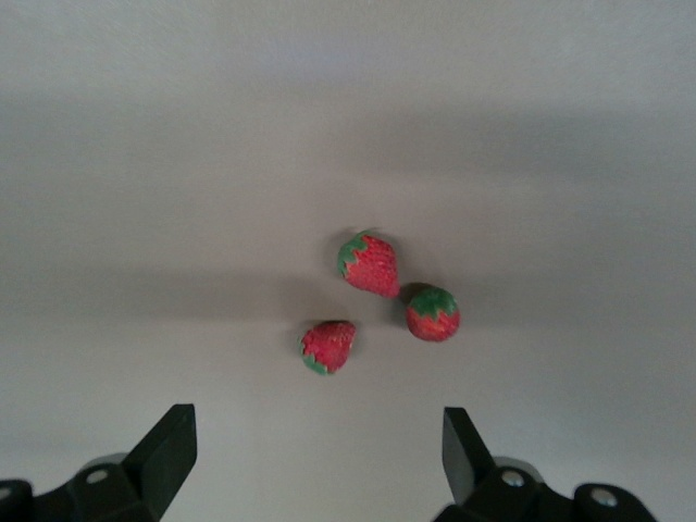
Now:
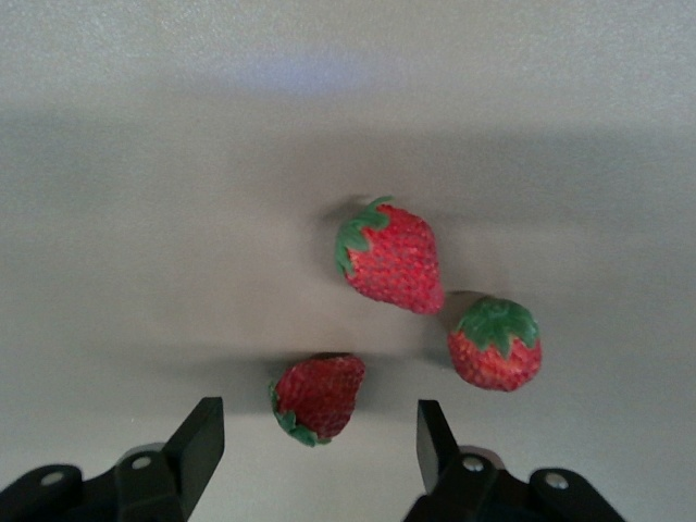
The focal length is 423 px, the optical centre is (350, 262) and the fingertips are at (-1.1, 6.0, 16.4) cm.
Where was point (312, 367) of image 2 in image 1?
[324, 329]
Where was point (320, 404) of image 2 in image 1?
[329, 350]
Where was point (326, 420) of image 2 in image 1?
[332, 360]
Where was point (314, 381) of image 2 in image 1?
[325, 337]
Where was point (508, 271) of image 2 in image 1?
[442, 270]
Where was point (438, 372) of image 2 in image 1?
[399, 330]
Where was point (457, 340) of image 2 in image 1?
[409, 312]
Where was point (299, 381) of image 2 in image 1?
[316, 337]
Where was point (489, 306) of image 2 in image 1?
[428, 292]
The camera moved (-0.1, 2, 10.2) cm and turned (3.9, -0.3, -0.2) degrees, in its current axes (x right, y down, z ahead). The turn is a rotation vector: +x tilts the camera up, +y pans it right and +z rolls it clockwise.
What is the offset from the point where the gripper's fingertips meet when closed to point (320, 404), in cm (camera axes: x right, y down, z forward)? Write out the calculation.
In image 1: (329, 350)
Lens distortion: small, but there's too little parallax to triangulate reliably
Depth by eye ≈ 15.3 cm
Right of the camera = (x - centre x) · depth / focal length = (320 - 350) · 15.3 / 423 = -1.1 cm
Down from the camera = (y - centre y) · depth / focal length = (404 - 262) · 15.3 / 423 = 5.1 cm
Offset = (right, down, depth) - fingertips = (-1.1, 5.1, 15.3) - (-1.1, 6.0, 16.4) = (0.0, -0.9, -1.1) cm
Would the fingertips close on that exact spot? yes
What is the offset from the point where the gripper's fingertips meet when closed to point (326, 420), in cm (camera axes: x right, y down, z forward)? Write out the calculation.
In image 1: (332, 360)
Lens distortion: small
With the camera's turn undone = (332, 360) rotated by (-3.9, 0.3, 0.2) degrees = (334, 391)
Disparity in y = 391 - 420 = -29 px
Pixels from centre = 391 - 262 = 129 px
Depth = (focal length · move down - pixels from centre · move ahead) / disparity = (423 · 2 - 129 · 10.2) / (-29) = (846 - 1315.8) / (-29) = -469.8 / (-29) = 16.2 cm
Right of the camera = (x - centre x) · depth / focal length = (326 - 350) · 16.2 / 423 = -0.9 cm
Down from the camera = (y - centre y) · depth / focal length = (420 - 262) · 16.2 / 423 = 6.1 cm
Offset = (right, down, depth) - fingertips = (-0.9, 6.1, 16.2) - (-1.1, 6.0, 16.4) = (0.2, 0.1, -0.2) cm
Would the fingertips close on that exact spot? yes
